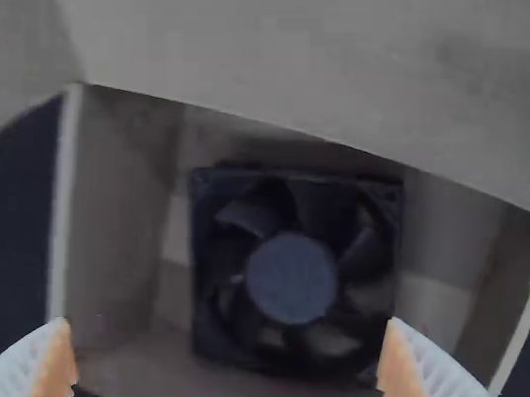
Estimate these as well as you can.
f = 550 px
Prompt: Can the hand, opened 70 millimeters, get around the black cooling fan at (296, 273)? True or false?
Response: False

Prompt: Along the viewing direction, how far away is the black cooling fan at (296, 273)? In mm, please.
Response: 239 millimeters

